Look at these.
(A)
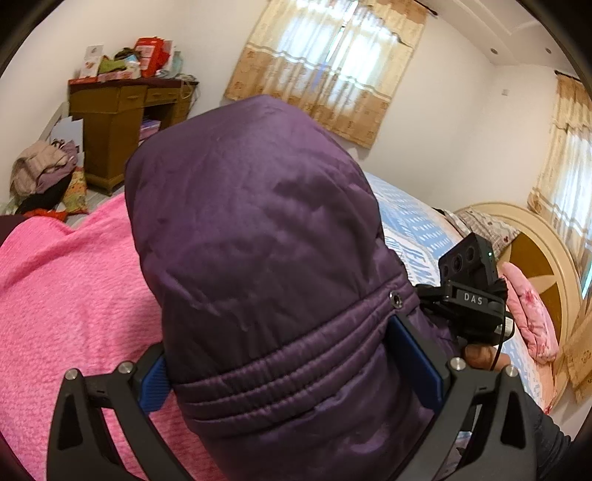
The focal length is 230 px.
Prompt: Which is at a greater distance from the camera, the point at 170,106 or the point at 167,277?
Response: point at 170,106

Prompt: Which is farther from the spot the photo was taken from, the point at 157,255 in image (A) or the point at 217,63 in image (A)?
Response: point at 217,63 in image (A)

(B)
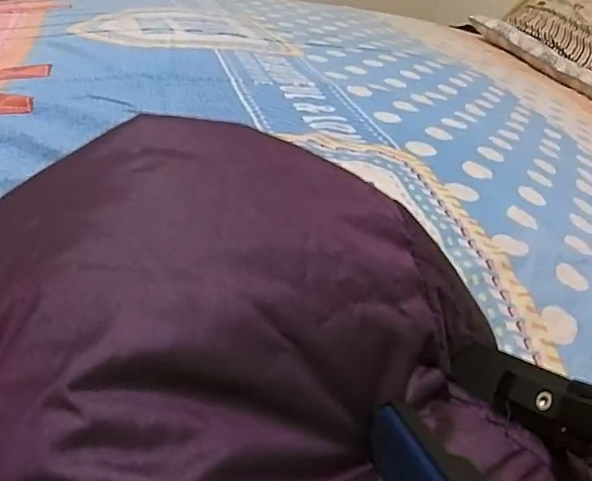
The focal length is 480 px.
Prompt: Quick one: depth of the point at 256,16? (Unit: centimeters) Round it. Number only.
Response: 88

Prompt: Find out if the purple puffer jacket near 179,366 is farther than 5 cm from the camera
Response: yes

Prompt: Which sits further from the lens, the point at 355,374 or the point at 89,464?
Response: point at 355,374

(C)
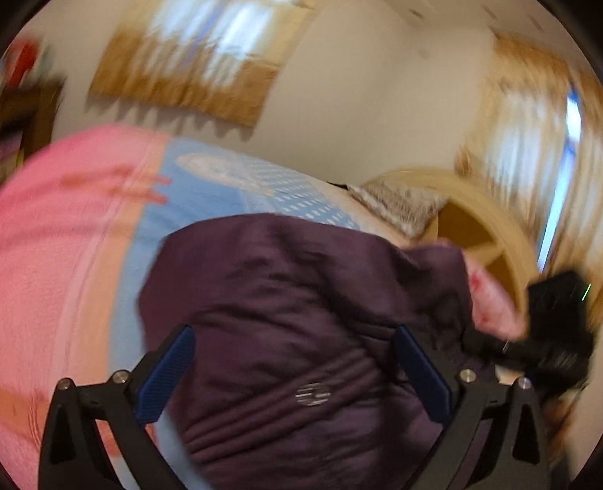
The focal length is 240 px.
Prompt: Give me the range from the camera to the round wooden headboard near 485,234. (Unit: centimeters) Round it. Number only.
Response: 107

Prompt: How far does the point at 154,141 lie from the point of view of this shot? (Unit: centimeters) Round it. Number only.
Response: 74

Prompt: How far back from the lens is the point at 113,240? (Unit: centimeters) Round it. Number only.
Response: 26

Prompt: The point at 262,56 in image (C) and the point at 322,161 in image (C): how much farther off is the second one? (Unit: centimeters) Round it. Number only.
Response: 88

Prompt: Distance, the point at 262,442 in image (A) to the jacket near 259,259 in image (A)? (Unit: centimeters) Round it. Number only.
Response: 7

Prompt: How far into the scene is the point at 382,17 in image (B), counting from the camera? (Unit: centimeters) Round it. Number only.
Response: 115

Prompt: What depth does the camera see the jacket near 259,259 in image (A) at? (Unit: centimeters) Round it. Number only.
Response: 7

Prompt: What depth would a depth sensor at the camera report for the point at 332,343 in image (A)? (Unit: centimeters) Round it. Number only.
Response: 8

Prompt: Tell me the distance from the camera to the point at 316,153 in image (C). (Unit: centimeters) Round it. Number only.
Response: 225

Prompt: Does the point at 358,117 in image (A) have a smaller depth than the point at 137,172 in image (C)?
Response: no

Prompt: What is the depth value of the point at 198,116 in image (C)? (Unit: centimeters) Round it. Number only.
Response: 159

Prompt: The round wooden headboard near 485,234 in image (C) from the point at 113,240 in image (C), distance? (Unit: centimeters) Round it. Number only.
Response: 156

